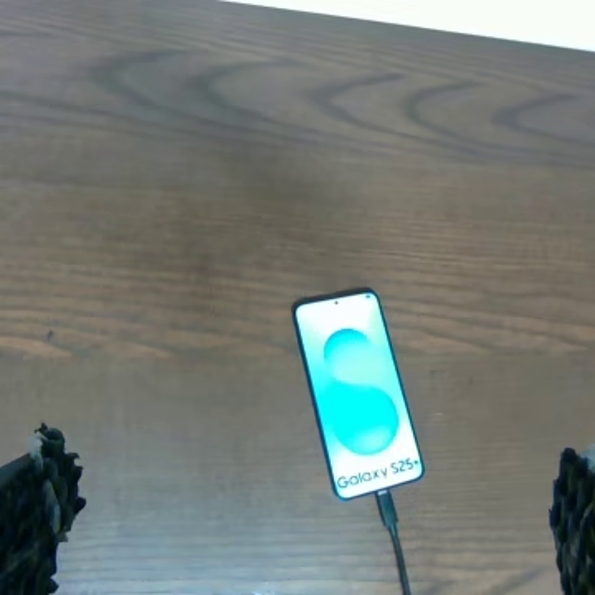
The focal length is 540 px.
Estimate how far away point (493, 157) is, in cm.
54.0
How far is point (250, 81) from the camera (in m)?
0.50
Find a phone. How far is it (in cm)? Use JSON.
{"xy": [367, 432], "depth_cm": 42.0}
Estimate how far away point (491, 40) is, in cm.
58.6
